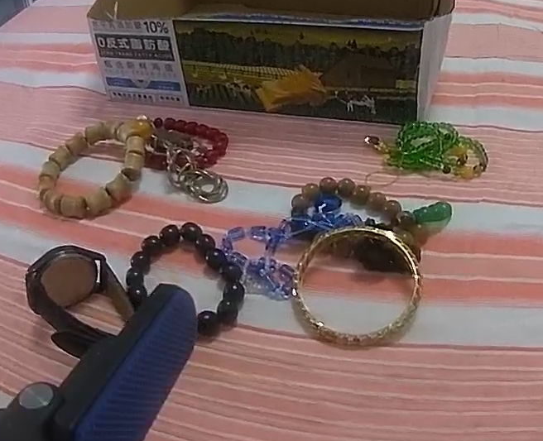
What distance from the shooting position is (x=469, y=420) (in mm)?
206

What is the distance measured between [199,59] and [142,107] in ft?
0.256

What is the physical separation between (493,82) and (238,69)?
21.6cm

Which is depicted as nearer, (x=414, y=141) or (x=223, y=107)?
(x=414, y=141)

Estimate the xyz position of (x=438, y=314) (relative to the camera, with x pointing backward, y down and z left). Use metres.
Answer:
(-0.249, 0.050, -0.083)

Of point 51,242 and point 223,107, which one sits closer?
point 51,242

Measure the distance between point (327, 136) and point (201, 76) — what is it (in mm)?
109

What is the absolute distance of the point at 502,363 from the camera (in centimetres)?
22.3

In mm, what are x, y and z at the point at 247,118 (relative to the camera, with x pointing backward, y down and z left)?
(-389, -77, 19)

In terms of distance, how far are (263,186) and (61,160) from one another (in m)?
0.159

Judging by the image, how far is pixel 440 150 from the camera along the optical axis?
12.98 inches

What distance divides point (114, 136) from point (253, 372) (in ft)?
0.707

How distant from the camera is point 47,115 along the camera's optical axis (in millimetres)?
425

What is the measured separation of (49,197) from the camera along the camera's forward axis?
0.328 m

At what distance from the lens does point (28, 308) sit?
278 mm

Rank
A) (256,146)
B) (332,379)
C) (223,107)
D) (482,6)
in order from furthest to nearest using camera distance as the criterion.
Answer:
(482,6), (223,107), (256,146), (332,379)

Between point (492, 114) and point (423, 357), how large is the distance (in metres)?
0.220

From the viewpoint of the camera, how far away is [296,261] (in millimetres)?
288

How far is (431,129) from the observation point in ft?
1.110

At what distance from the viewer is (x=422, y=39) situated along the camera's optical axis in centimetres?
31.1

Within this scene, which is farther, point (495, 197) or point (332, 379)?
point (495, 197)

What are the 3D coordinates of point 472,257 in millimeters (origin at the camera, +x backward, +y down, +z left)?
(-271, 23, -111)

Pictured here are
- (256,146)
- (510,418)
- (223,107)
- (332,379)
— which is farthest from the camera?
(223,107)
